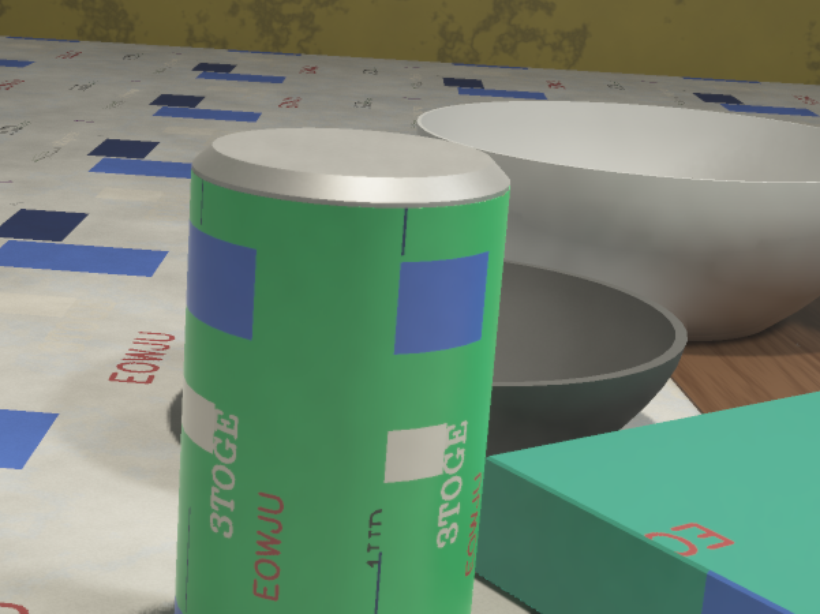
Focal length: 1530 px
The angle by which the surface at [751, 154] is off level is 77 deg.
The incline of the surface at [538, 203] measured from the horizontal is 77 deg.
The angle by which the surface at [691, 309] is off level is 47 deg.
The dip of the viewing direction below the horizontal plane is 15 deg.
